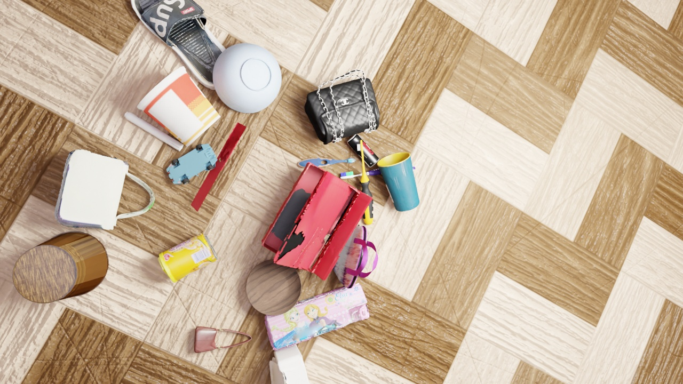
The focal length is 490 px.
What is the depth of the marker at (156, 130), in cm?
103.0
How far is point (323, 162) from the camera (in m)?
1.111
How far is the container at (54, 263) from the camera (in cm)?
91.4
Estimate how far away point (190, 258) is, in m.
0.983
